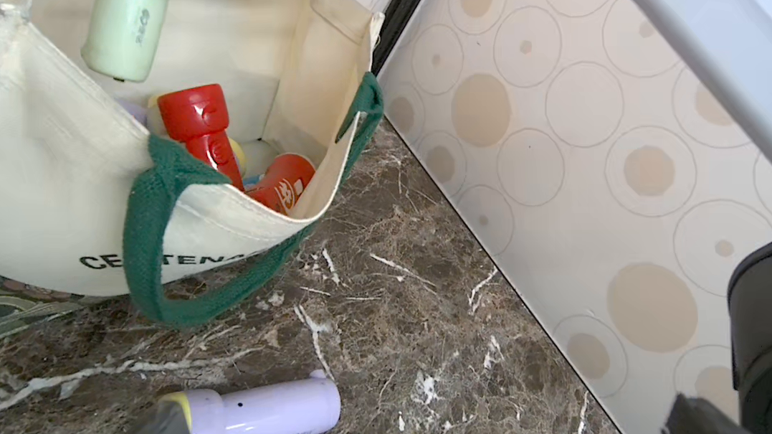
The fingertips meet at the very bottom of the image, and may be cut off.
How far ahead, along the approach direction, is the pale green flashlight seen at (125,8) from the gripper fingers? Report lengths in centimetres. 18.4 cm
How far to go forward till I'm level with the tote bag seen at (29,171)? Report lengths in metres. 0.125 m
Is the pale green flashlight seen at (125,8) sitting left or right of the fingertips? left
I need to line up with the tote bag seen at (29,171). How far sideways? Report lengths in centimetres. 17.6 cm left
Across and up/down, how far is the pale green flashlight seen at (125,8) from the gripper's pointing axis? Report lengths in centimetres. 15.1 cm left and 4.0 cm up
